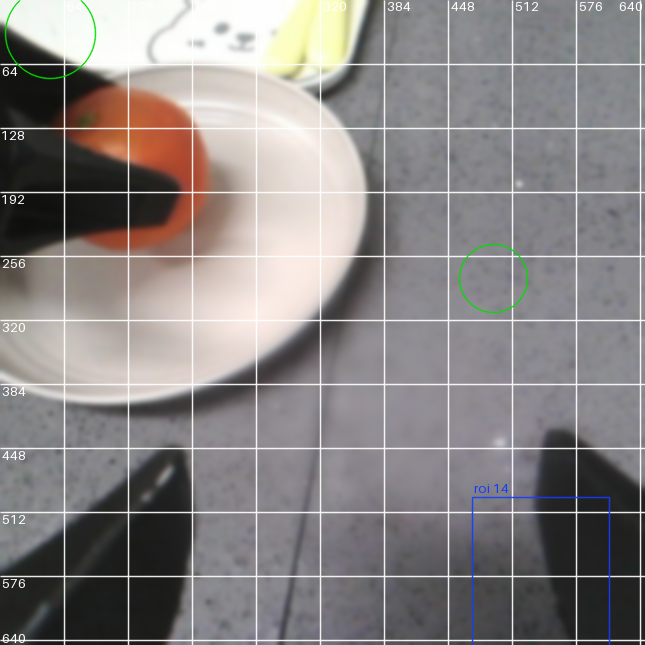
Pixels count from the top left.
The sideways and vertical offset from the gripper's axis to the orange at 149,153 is 8.9 cm to the left and 3.4 cm up.
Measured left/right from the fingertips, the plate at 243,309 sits 5.4 cm to the left.
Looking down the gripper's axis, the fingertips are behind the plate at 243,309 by 18.2 cm.
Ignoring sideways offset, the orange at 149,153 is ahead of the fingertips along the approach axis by 18.6 cm.
